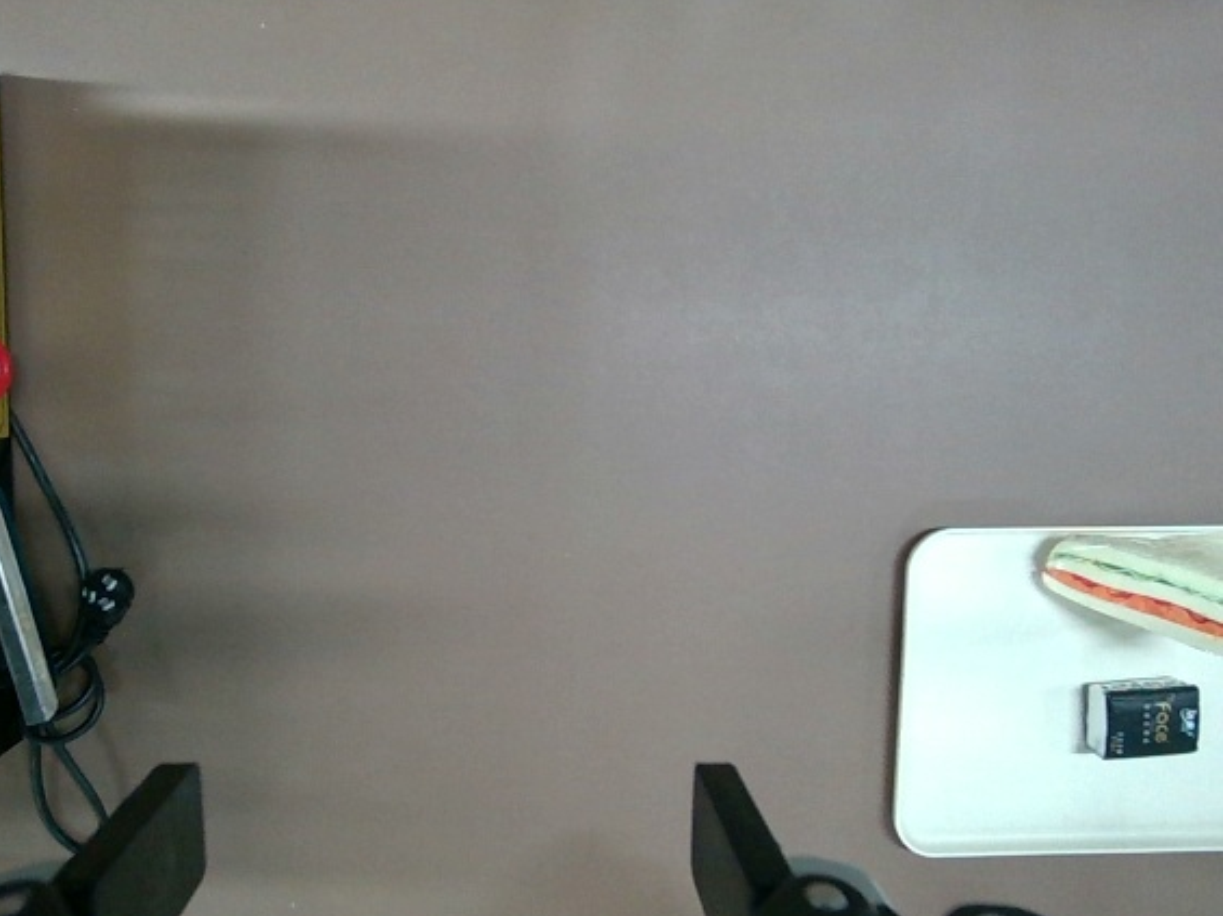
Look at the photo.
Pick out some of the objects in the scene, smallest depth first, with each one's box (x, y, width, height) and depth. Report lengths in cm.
- sandwich: [1041, 535, 182, 119]; 52.8 cm
- white tray: [894, 528, 329, 330]; 63.4 cm

